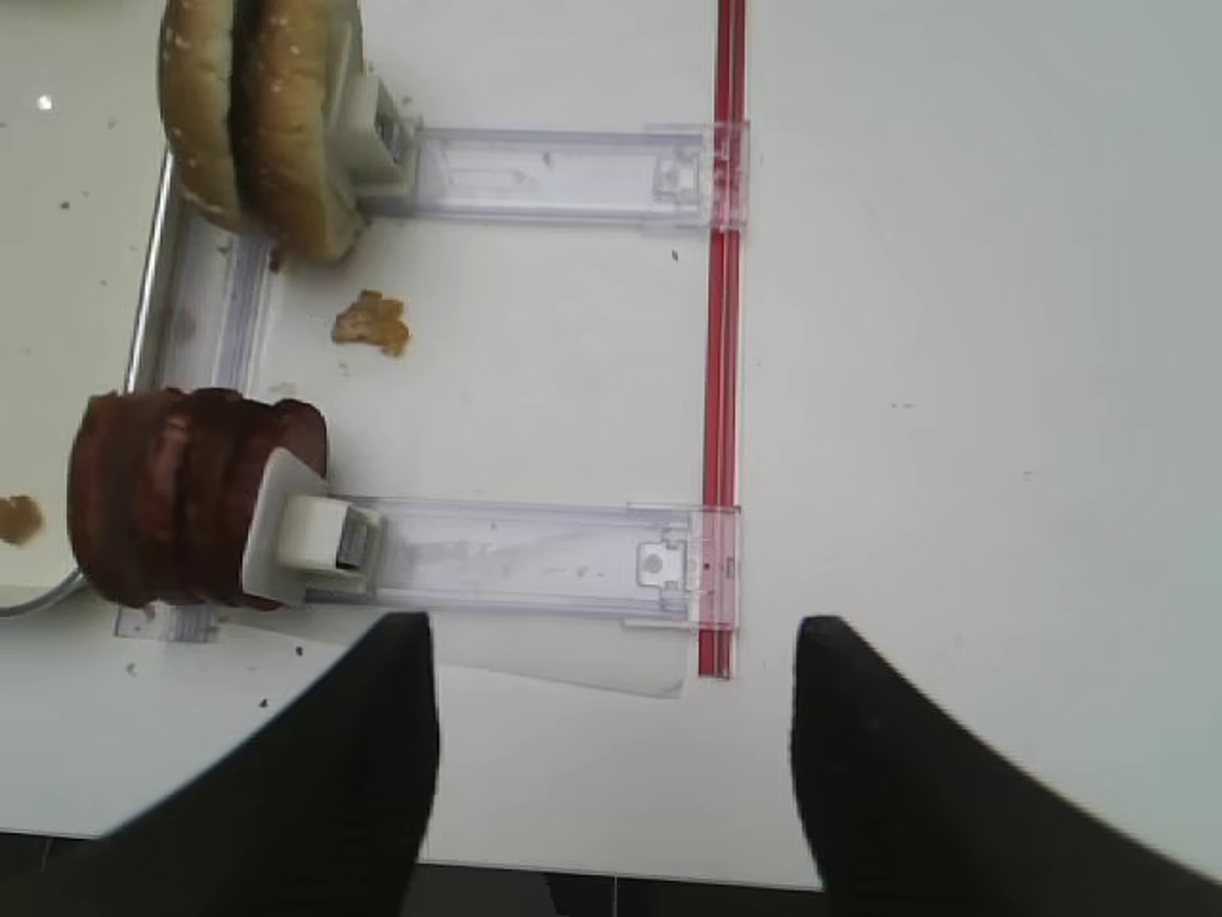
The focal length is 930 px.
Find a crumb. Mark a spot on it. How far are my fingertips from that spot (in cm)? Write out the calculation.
Where the fingertips would meet: pixel (615, 687), depth ≈ 11.9 cm
Crumb: pixel (371, 319), depth ≈ 31.7 cm
Ahead = object depth − fingertip depth = 31.7 − 11.9 = 19.8 cm
Right of the fingertips ≈ -8.3 cm
Down from the fingertips ≈ -7.0 cm
Straight-line distance = √(ahead² + right² + down²) = √(19.8² + (-8.3)² + (-7.0)²) = 22.6 cm
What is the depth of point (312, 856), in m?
0.076
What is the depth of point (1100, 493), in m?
0.294
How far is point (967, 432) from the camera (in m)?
0.301
